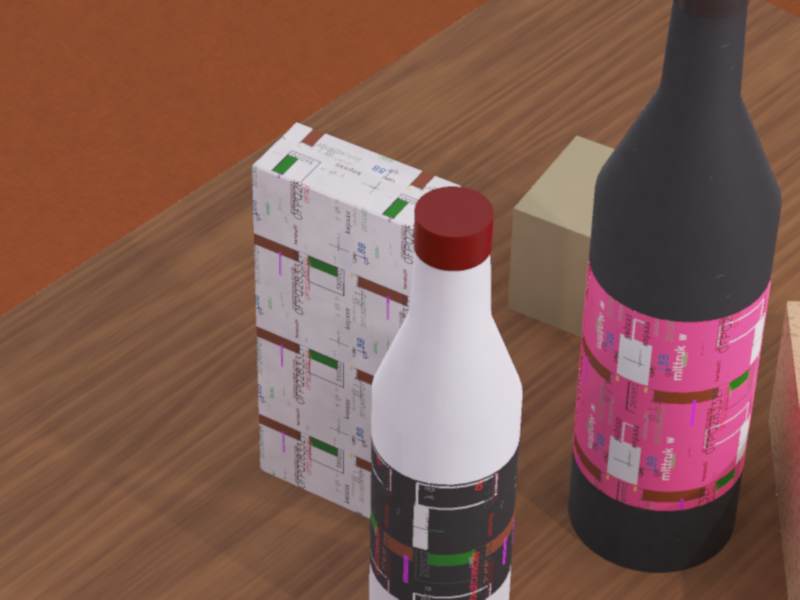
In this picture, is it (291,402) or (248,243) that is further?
(248,243)

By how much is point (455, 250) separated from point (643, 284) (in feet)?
0.358

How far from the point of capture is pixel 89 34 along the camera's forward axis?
295.8cm

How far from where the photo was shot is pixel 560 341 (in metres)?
1.275

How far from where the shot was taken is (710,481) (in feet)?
3.712

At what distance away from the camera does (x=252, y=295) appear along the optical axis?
1.296m

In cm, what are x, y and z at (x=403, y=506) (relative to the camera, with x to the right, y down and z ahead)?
(0.1, 8.3, 105.7)

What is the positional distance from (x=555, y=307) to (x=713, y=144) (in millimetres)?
261

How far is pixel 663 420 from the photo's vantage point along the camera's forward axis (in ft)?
3.611

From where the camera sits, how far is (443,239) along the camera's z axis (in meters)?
0.977

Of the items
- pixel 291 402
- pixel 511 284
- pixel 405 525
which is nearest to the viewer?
pixel 405 525

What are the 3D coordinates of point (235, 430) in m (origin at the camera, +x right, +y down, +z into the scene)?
(-0.077, 0.061, 1.226)

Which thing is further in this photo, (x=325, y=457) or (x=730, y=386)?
(x=325, y=457)

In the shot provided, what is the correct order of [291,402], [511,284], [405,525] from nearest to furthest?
[405,525]
[291,402]
[511,284]

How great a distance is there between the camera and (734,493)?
115.6cm

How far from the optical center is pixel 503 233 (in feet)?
4.379

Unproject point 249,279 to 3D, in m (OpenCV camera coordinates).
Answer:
(-0.075, -0.010, 1.305)

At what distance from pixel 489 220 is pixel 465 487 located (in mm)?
121

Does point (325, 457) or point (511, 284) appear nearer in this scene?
point (325, 457)

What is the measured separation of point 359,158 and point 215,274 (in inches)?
9.23

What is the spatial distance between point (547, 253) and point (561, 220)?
21mm

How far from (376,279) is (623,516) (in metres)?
0.159

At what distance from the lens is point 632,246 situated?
104.8 cm
